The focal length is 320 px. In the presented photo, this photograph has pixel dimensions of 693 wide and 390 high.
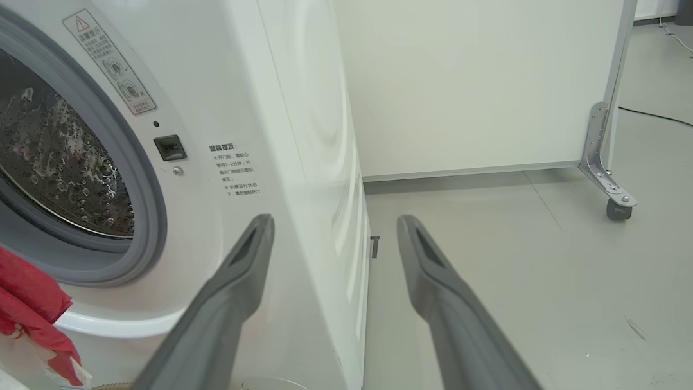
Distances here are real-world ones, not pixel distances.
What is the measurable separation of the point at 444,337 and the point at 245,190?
0.220 m

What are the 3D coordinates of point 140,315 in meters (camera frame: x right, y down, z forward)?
(-0.285, 0.165, 0.399)

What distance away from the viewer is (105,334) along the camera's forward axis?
1.320 feet

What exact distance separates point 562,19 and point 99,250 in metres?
1.013

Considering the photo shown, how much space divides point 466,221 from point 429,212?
0.104 m

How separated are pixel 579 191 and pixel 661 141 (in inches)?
18.24

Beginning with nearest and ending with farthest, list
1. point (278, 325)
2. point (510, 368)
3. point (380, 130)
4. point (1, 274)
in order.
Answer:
1. point (510, 368)
2. point (1, 274)
3. point (278, 325)
4. point (380, 130)

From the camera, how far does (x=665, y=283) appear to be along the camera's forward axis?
2.082 ft

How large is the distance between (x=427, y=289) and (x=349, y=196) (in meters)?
0.489

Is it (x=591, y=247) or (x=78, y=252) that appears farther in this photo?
(x=591, y=247)

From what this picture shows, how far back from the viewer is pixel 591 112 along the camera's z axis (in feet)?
2.790

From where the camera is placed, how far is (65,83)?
23.8 cm

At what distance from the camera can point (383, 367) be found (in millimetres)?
564

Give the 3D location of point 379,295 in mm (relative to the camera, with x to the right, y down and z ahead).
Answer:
(70, 228, 710)

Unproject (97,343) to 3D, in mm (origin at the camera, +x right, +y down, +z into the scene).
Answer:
(-371, 220, 418)

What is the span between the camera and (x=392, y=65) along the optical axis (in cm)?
83.5

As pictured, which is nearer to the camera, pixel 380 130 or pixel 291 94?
pixel 291 94

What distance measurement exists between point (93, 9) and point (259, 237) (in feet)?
0.786

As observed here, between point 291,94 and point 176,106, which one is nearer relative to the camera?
point 176,106

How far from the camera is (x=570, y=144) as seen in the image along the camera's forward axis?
0.892 meters

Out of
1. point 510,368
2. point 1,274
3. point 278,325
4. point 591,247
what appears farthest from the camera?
point 591,247

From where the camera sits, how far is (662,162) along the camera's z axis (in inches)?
39.20

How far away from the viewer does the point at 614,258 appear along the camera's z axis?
0.706 metres
